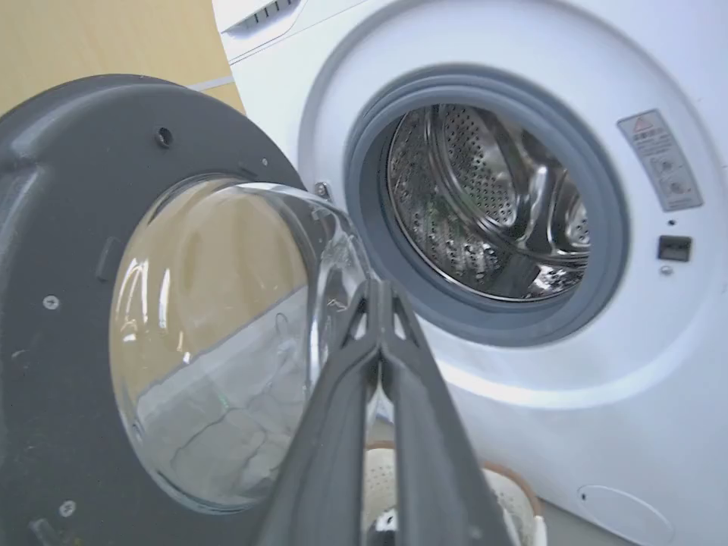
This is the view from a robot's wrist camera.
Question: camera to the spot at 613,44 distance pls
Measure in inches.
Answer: Estimated at 9.7 inches.

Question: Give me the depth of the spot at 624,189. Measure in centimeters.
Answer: 29.5 centimeters, roughly.

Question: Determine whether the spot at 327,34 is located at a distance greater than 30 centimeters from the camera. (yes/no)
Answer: Yes.

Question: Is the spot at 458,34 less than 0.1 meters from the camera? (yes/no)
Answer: No.

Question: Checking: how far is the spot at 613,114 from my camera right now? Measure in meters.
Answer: 0.271 meters from the camera.

